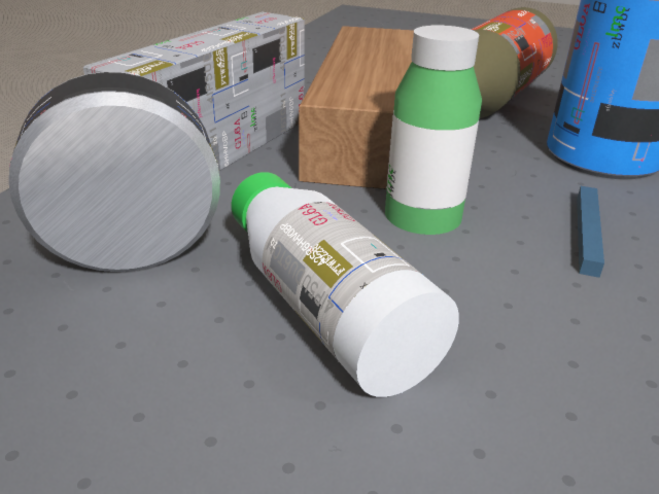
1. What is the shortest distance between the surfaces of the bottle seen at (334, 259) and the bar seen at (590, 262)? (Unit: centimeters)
9.8 cm
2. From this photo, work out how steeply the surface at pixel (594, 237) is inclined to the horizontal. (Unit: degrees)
0°
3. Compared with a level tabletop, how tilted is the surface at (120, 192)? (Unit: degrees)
90°
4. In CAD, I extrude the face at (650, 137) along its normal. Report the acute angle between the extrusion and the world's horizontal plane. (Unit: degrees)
0°
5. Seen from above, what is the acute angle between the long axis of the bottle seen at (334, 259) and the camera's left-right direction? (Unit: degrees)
59°
